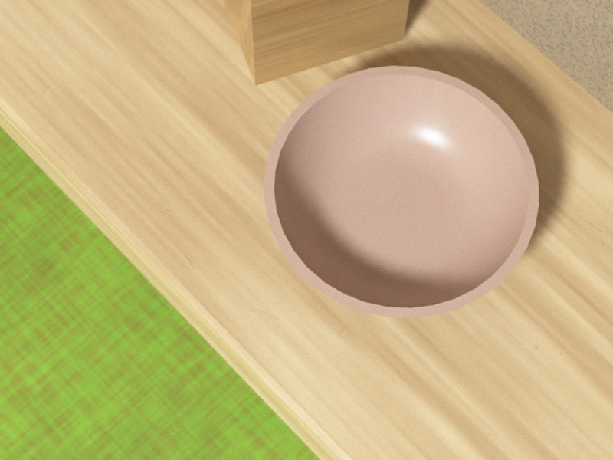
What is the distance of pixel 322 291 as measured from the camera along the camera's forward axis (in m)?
0.374

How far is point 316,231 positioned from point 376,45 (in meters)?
0.070

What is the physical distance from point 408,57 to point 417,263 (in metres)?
0.073

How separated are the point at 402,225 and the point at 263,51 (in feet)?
0.225

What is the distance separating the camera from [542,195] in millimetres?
411

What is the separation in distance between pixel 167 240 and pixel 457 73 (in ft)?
0.357

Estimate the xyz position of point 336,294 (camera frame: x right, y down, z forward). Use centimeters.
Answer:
(0.8, 1.8, 37.3)

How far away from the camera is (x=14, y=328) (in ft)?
3.535

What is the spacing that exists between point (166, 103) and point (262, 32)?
4.5cm

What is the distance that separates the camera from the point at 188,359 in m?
1.069

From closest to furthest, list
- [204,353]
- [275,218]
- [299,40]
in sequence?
[275,218] < [299,40] < [204,353]

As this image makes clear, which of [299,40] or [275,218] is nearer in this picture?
[275,218]

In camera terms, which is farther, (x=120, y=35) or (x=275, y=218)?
(x=120, y=35)

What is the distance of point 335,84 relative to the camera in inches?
15.69

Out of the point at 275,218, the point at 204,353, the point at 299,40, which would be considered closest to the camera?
the point at 275,218

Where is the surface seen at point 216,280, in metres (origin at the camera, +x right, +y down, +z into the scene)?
(-0.027, 0.015, 0.400)

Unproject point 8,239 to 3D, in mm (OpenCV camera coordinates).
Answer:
(-250, 8, 1107)

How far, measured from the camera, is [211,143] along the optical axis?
0.417m

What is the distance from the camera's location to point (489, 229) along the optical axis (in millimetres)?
397

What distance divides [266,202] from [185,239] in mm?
34

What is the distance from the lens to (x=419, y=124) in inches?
16.14

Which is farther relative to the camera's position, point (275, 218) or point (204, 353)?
point (204, 353)

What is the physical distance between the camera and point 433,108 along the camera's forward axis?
1.334 feet
